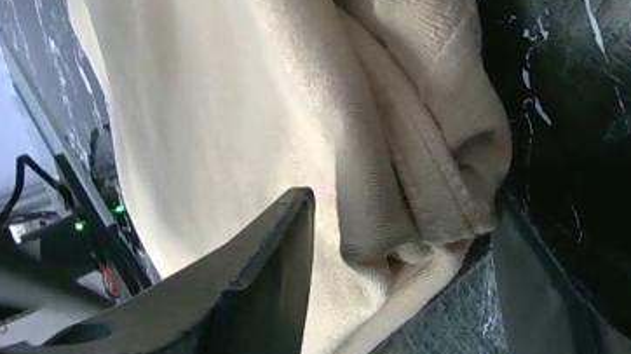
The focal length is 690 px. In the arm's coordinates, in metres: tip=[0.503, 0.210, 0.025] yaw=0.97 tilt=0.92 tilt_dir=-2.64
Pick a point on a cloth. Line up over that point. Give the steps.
Cloth: at (274, 14)
Where the gripper would land: (403, 197)
Error right in the picture ~ -0.029 m
Error up in the picture ~ 0.037 m
Picture right, in the arm's axes = (cos(yaw), sin(yaw)) = (cos(0.97), sin(0.97)) = (0.565, 0.825)
Picture up, in the arm's axes = (-sin(yaw), cos(yaw)) = (-0.825, 0.565)
Move = error right * picture right + error up * picture up = -0.029 * (0.565, 0.825) + 0.037 * (-0.825, 0.565) = (-0.047, -0.003) m
Goal = tip + move = (0.503, 0.210) + (-0.047, -0.003) = (0.456, 0.207) m
Length of the move = sqrt((-0.047)**2 + (-0.003)**2) = 0.047 m
Lined up already (within 0.02 m)? 0.047 >= 0.02, so no
